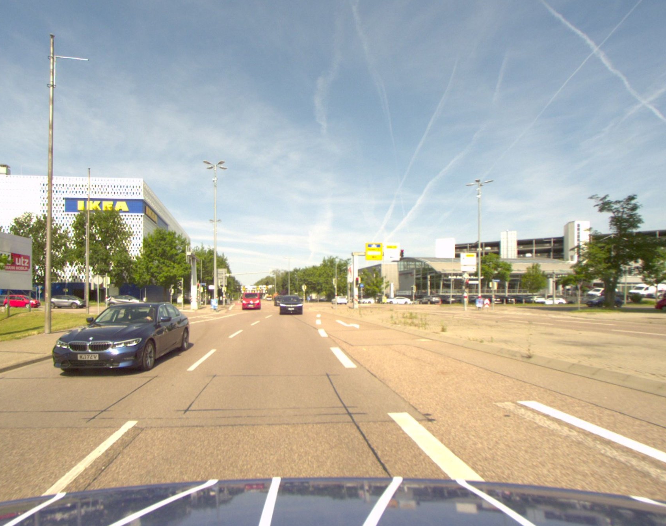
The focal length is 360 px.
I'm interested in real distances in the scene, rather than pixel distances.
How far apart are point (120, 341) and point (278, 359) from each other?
3.91 meters

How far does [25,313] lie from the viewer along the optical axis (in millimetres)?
24539

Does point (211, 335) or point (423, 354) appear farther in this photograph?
point (211, 335)

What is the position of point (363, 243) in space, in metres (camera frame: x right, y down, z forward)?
(2.84, -1.87, 38.59)

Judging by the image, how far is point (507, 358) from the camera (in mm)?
8875

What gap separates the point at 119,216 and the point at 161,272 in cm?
1364

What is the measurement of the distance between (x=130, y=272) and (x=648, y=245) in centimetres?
7534

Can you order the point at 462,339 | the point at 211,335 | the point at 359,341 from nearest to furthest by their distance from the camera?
the point at 462,339
the point at 359,341
the point at 211,335

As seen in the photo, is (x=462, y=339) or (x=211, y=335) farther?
(x=211, y=335)

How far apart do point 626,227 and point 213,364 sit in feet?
146

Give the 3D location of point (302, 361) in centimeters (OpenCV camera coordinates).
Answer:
(-78, 241, 853)

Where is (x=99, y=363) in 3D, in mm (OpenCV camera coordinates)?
(-4352, 1848, 5949)

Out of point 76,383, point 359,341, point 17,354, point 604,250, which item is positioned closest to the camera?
point 76,383

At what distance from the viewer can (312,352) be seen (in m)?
10.1

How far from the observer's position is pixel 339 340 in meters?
13.1

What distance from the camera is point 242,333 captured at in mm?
15183

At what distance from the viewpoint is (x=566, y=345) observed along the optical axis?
10710 mm

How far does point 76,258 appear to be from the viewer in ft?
204

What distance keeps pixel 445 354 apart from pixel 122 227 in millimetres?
72564

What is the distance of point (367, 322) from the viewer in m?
20.1

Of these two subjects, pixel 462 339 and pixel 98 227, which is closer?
pixel 462 339

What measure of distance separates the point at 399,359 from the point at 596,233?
41293 millimetres

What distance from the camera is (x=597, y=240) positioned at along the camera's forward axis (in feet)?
135
